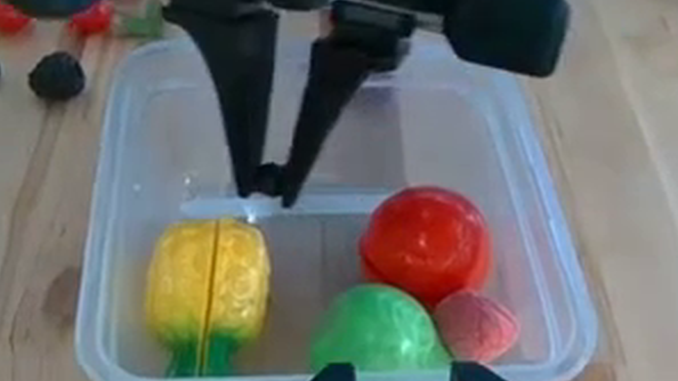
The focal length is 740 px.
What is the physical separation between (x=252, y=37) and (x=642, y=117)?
255 mm

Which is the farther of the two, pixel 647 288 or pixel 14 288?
pixel 647 288

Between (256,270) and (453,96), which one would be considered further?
(453,96)

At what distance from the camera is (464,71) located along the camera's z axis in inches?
12.91

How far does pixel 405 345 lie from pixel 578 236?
13.8 centimetres

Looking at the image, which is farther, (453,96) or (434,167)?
(434,167)

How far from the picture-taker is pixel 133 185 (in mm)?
294

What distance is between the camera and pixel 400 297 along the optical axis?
26.8 centimetres

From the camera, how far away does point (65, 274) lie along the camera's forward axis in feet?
1.003

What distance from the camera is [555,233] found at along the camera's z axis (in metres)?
0.267

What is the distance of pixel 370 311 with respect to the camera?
260mm

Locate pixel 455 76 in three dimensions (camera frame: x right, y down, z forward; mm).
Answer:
(51, -49, 331)

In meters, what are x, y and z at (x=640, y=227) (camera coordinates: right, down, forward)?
(0.146, 0.018, 0.359)

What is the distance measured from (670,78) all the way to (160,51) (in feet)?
0.973

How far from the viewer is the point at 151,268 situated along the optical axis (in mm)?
280

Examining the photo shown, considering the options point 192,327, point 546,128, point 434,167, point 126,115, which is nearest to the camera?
point 192,327

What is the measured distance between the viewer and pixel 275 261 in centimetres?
32.2

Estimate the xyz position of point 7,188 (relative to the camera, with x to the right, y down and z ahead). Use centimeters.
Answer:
(-14.8, 0.0, 33.3)

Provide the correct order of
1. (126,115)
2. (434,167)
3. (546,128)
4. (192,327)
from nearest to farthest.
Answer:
(192,327) → (126,115) → (434,167) → (546,128)

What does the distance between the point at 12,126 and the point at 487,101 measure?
0.222 meters

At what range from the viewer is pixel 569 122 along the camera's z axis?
405 millimetres

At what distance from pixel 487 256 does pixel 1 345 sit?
7.63 inches

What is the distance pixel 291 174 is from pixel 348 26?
0.200 ft
